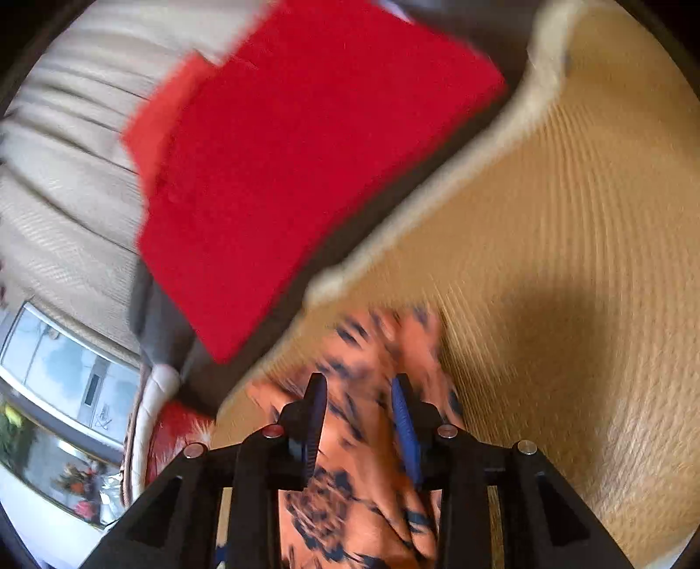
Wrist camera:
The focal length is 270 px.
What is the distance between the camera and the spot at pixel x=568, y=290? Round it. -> Looks like 15 cm.
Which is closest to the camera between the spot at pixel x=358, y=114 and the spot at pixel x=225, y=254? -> The spot at pixel x=358, y=114 is closer.
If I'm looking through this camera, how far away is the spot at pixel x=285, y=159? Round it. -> Estimated at 45 cm.
